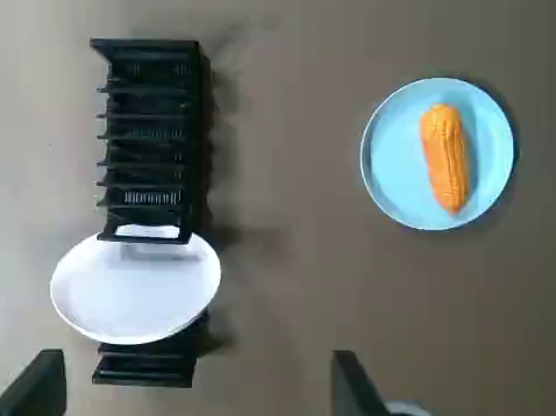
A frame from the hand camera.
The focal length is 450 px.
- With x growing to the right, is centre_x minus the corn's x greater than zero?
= no
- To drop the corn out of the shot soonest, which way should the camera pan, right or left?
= left
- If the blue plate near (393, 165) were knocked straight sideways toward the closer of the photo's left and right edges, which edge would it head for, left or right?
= right
